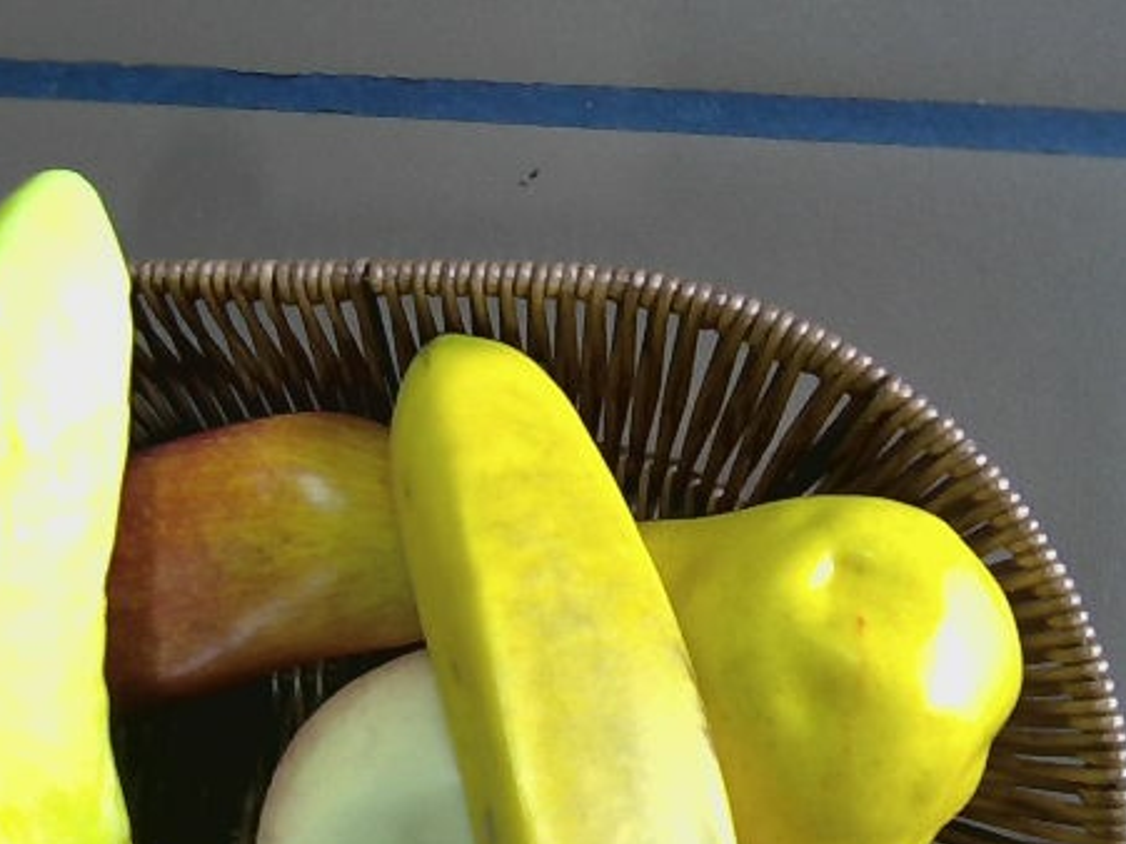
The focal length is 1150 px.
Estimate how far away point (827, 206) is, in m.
0.267
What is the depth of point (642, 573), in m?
0.197
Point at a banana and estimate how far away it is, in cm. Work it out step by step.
Location: (595, 795)
Opposite edges: (461, 765), (705, 728)
Size in the image = √((705 − 461)² + (765 − 728)²) = 247 px
True size ≈ 4.0 cm
Distance = focal length × true size / size in the image = 1150 × 4.0 / 247 = 18.6 cm
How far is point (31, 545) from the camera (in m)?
0.203
